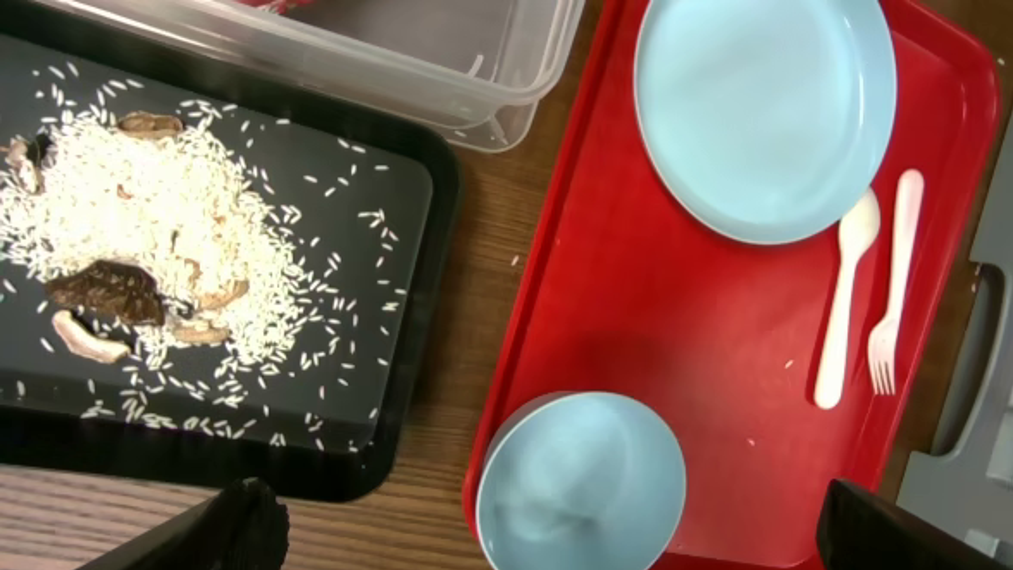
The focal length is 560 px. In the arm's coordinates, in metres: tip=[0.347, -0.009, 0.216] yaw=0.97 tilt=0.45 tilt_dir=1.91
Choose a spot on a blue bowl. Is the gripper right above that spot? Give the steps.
Blue bowl: at (581, 496)
Going straight down, the gripper lands at: (438, 330)
Gap right in the picture ≈ 0.086 m
Gap up in the picture ≈ -0.106 m
Picture right, in the arm's axes = (cos(yaw), sin(yaw)) = (cos(0.97), sin(0.97)) = (0.565, 0.825)
Picture up, in the arm's axes = (-sin(yaw), cos(yaw)) = (-0.825, 0.565)
Move = gap right × picture right + gap up × picture up = 0.086 × (0.565, 0.825) + (-0.106) × (-0.825, 0.565) = (0.136, 0.011) m
Goal = tip + move = (0.347, -0.009) + (0.136, 0.011) = (0.483, 0.002) m
Distance to move = √(0.136² + 0.011²) = 0.136 m
Lined up (within 0.02 m)? 0.136 ≥ 0.02, so no
